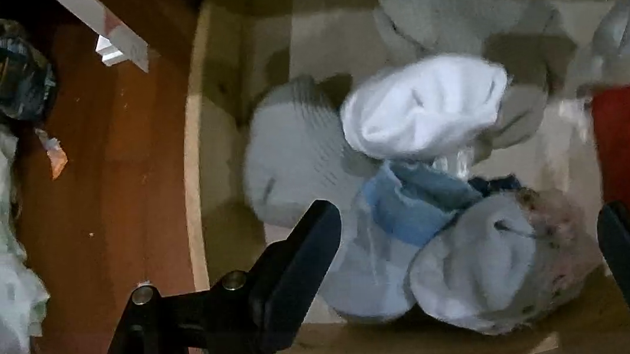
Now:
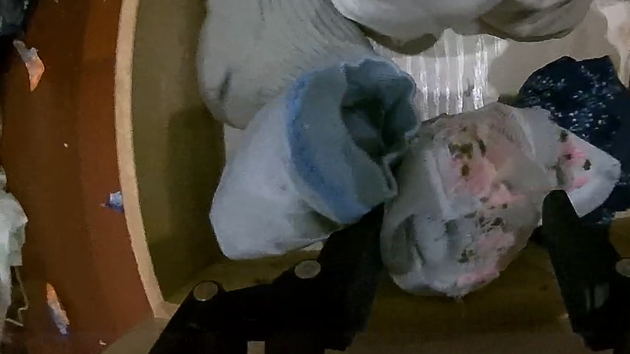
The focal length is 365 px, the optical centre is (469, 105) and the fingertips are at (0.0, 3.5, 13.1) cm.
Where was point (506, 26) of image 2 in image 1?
[478, 141]
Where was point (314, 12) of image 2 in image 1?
[331, 142]
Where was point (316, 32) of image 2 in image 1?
[336, 158]
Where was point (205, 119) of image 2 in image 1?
[250, 219]
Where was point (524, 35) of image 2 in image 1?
[494, 145]
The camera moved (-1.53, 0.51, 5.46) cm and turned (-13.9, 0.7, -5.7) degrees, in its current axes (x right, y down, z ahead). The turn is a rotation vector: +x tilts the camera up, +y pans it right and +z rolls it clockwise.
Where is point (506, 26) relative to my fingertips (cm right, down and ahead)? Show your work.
Same point in image 1: (478, 141)
Lens distortion: small
With the camera's turn undone = (478, 141) rotated by (13.9, -0.7, 5.7) degrees = (474, 53)
Disparity in x = 474 - 506 = -32 px
Pixels from centre = 474 - 469 = 5 px
Depth = (focal length * move right - pixels from centre * move ahead) / disparity = (365 * (-1.53) - 5 * 5.46) / (-32) = (-558.45 - 27.3) / (-32) = -585.75 / (-32) = 18.3 cm
Right of the camera = (x - centre x) * depth / focal length = (506 - 469) * 18.3 / 365 = 1.9 cm
Down from the camera = (y - centre y) * depth / focal length = (26 - 105) * 18.3 / 365 = -4.0 cm
Offset = (right, down, depth) - fingertips = (1.9, -4.0, 18.3) - (0.0, 3.5, 13.1) = (1.9, -7.5, 5.2) cm
Is that point where the fingertips would close? no
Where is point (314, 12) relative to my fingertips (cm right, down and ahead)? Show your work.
Same point in image 1: (331, 142)
Lens distortion: too large to triangulate
Depth ~ 13.6 cm
Right of the camera ~ -6.4 cm
Down from the camera ~ -3.8 cm
Offset = (right, down, depth) - fingertips = (-6.4, -3.8, 13.6) - (0.0, 3.5, 13.1) = (-6.4, -7.3, 0.5) cm
Is that point where the fingertips would close? no
